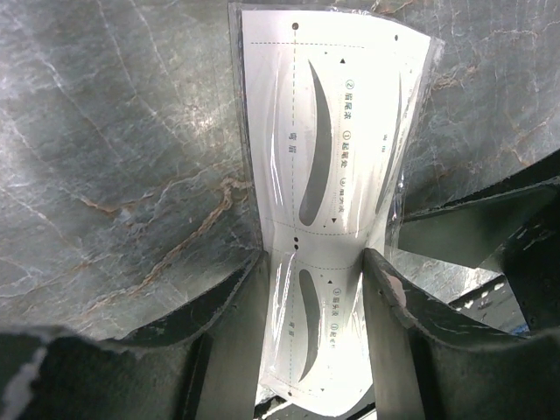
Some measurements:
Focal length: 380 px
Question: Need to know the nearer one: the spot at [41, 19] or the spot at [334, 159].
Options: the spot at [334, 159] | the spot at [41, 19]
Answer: the spot at [41, 19]

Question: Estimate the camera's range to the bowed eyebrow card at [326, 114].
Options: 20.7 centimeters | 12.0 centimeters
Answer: 12.0 centimeters

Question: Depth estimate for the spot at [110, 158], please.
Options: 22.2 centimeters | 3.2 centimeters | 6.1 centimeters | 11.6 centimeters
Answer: 11.6 centimeters

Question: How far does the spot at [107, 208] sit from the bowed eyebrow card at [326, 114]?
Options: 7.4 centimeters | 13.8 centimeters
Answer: 7.4 centimeters

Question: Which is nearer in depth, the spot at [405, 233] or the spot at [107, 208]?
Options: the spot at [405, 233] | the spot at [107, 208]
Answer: the spot at [107, 208]

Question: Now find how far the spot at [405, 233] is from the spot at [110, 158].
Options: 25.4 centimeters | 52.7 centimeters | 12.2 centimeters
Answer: 12.2 centimeters

